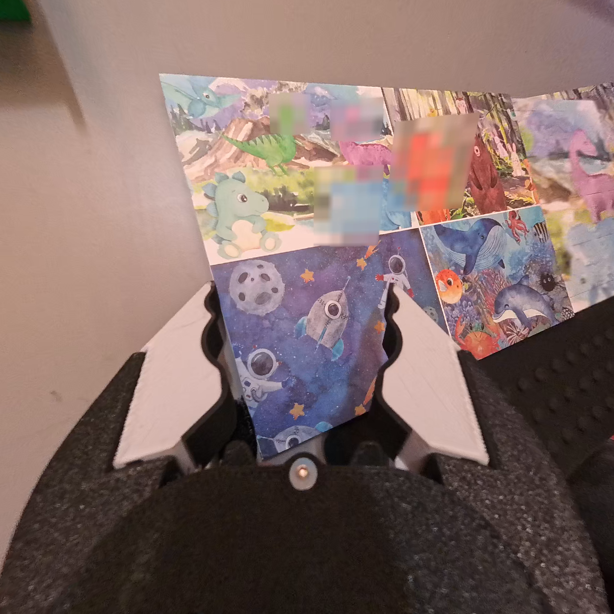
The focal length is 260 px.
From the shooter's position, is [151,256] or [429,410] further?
[151,256]

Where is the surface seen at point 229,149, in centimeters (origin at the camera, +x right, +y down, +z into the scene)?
(-4.9, -9.9, 16.2)

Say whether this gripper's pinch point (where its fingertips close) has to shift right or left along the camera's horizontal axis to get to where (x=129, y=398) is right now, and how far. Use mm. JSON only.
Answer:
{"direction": "left", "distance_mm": 49}

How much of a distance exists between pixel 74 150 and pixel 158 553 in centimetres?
18.2

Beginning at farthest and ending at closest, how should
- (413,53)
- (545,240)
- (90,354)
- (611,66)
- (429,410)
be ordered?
(611,66), (545,240), (413,53), (90,354), (429,410)

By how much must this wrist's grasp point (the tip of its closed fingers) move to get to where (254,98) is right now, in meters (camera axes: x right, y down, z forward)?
(-0.035, -0.124, 0.018)

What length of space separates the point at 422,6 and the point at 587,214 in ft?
0.866

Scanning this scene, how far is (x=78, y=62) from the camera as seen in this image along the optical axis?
14.0 cm

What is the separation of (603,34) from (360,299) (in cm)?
52.4

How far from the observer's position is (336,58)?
0.196m

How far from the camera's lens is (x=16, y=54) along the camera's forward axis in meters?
0.131

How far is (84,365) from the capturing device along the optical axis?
0.127m

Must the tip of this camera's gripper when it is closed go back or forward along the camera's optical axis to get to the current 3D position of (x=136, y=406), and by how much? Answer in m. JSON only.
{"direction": "back", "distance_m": 0.084}

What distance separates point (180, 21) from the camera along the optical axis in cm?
16.0

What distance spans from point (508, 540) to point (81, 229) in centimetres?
19.3

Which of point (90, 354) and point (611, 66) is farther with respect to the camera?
point (611, 66)

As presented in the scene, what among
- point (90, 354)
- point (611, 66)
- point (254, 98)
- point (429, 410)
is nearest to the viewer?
point (429, 410)

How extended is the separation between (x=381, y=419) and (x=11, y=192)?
0.194 meters

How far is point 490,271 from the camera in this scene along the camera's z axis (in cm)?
21.9

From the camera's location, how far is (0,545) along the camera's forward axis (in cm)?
11.1

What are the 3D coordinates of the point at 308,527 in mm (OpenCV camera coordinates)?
(0, 38, 44)

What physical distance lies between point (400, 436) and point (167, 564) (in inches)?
2.13

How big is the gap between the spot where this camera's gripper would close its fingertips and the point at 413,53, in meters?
0.236

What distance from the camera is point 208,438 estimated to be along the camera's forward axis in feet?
0.218

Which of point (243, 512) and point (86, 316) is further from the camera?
point (86, 316)

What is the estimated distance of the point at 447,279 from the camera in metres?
0.202

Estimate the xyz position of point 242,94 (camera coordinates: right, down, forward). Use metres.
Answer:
(-0.042, -0.139, 0.169)
